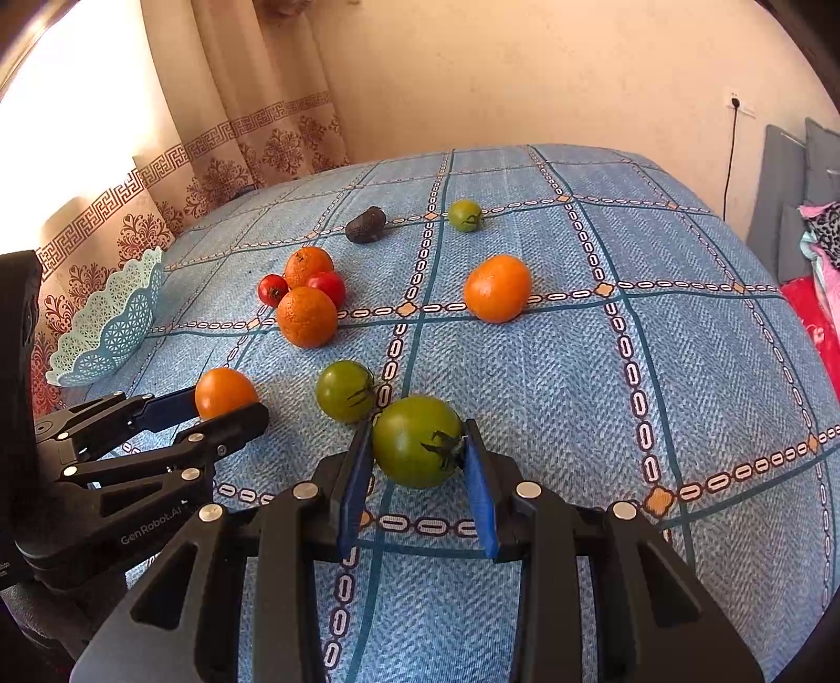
The nearer to the camera, of the dark wrinkled fruit at pixel x=366, y=228 and the round green tomato at pixel x=418, y=430, is the round green tomato.
A gripper closing on the orange at pixel x=497, y=290 needs an opening of about 0.034 metres.
